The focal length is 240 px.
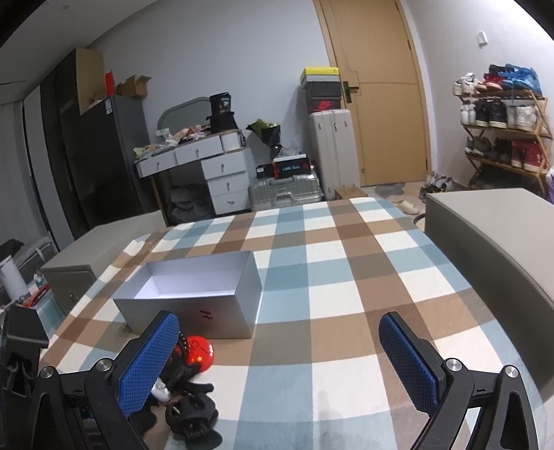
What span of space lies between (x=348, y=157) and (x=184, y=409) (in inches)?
68.11

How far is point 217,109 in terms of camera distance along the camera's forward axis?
1.643 metres

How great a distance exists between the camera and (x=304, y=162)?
1501 mm

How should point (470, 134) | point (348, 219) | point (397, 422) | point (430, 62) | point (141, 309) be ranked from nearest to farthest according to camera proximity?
point (397, 422)
point (141, 309)
point (348, 219)
point (470, 134)
point (430, 62)

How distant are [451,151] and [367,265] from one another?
84.61 inches

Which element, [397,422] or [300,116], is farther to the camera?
[300,116]

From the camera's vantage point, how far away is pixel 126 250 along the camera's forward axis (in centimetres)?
56.1

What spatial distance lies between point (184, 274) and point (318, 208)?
0.378m

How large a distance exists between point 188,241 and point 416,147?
2313 millimetres

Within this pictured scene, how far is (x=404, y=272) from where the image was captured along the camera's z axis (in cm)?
29.7

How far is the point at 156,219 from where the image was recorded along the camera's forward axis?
731mm

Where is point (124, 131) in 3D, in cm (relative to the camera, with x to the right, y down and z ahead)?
(-134.6, -85.5, 169.6)

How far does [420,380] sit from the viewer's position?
5.9 cm

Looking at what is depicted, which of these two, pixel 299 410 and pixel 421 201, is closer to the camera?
pixel 299 410

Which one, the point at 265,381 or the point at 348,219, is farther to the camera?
the point at 348,219

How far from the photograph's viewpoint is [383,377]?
6.53 inches

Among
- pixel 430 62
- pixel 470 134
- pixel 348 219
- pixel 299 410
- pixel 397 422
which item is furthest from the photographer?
pixel 430 62

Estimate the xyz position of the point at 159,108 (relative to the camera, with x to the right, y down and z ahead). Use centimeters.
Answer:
(-116.6, -119.2, 199.6)

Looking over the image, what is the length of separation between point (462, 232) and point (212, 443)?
42.3cm

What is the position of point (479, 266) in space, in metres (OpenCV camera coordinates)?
(0.286, 0.052, 0.245)

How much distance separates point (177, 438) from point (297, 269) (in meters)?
0.285

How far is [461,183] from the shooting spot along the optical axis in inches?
64.47

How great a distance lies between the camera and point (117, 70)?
180.6 cm
